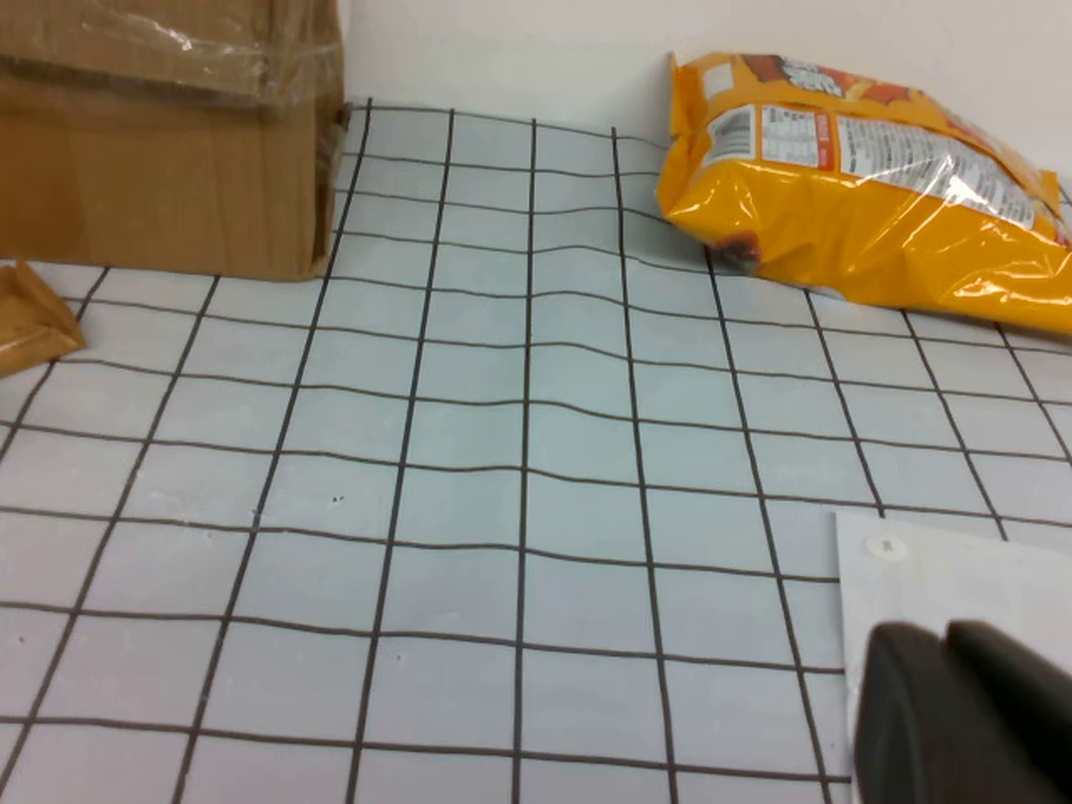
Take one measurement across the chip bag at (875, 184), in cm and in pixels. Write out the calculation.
Actual size ≈ 11.8 cm
Endpoints: (847, 299), (900, 88)
Apparent size = √((900 − 847)² + (299 − 88)²) = 218 px
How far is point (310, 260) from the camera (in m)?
0.47
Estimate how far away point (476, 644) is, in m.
0.35
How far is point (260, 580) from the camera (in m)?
0.35
